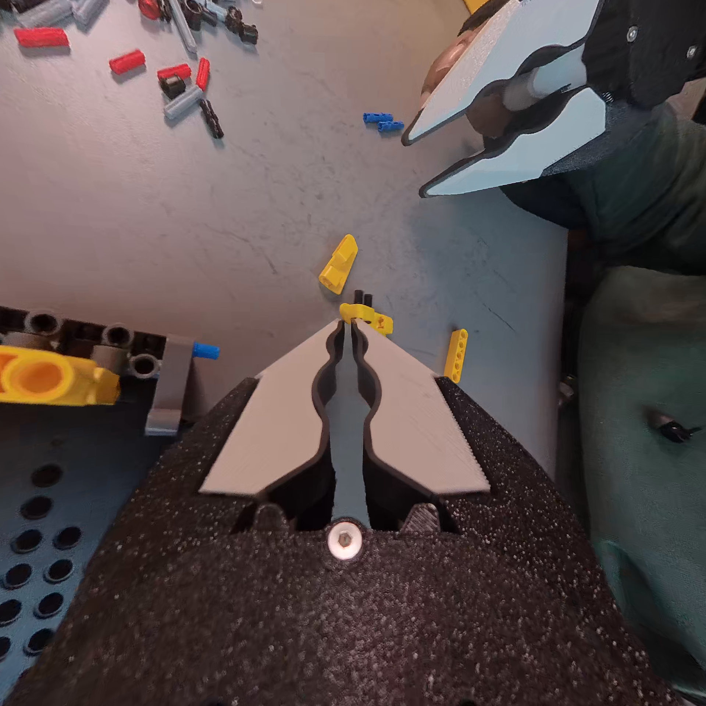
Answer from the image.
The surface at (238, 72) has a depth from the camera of 16 centimeters.
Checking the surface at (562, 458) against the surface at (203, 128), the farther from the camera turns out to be the surface at (562, 458).
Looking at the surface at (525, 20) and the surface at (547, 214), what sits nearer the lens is the surface at (525, 20).
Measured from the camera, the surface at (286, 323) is 15 centimeters away.
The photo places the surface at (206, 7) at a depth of 15 centimeters.
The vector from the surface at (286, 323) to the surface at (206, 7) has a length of 16 centimeters.
